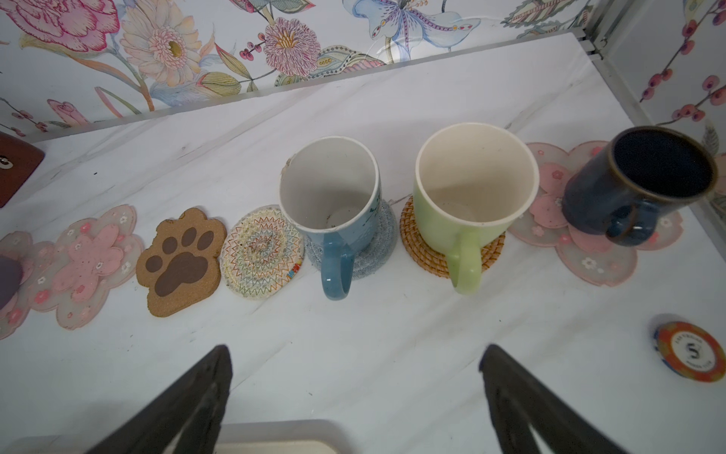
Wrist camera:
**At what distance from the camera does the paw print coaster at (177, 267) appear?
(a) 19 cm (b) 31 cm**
b

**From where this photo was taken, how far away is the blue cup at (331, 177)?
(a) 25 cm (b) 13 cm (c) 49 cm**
a

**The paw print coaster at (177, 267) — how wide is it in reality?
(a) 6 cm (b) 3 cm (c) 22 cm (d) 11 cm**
d

